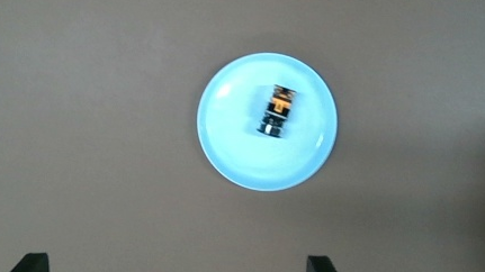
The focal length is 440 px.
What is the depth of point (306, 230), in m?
0.604
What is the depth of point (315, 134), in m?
0.588
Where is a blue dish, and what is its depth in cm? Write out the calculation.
Position in the image: (252, 160)
Endpoints: (197, 121), (337, 121)
Size in pixels = 337 − 197 = 140 px
True size ≈ 18.7 cm
Distance = focal length × true size ÷ size in pixels = 440 × 18.7 ÷ 140 = 58.8 cm
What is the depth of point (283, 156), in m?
0.594
